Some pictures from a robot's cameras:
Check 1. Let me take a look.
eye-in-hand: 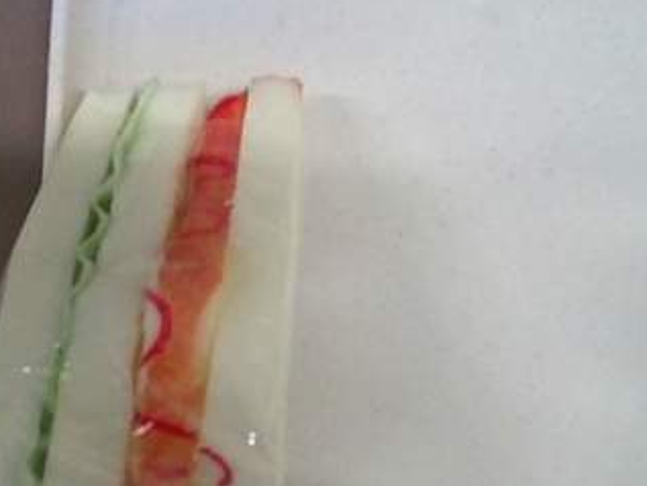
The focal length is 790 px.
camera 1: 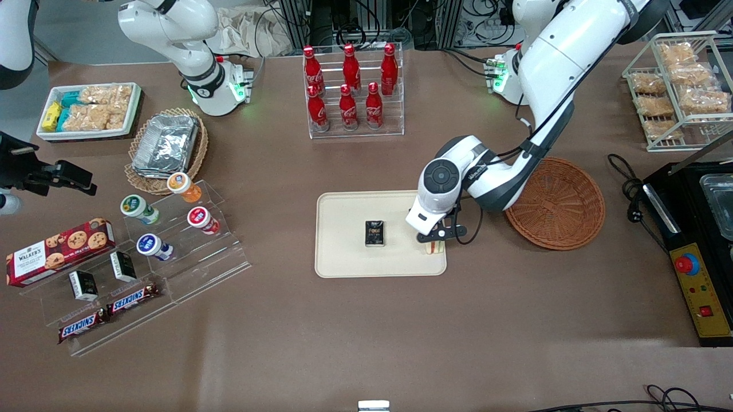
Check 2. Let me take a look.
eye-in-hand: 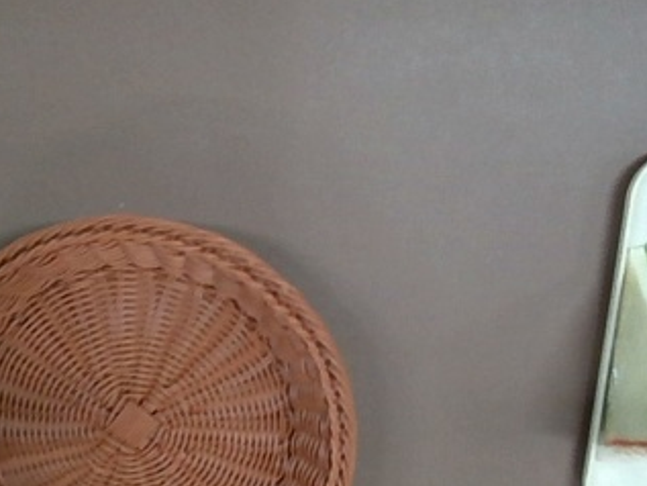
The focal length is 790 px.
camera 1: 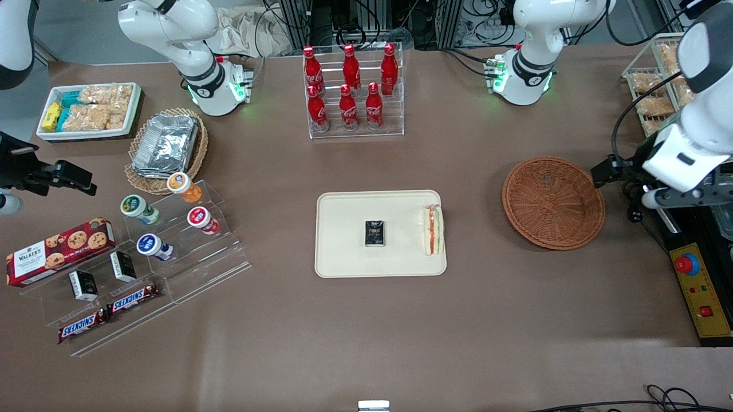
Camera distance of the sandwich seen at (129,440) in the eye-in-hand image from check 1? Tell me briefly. About 11.9 centimetres from the camera.
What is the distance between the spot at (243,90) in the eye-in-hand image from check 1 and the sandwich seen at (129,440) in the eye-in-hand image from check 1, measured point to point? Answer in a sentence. They're about 9.1 centimetres apart.
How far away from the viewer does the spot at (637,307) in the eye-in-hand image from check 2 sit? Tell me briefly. 54.3 centimetres, roughly.
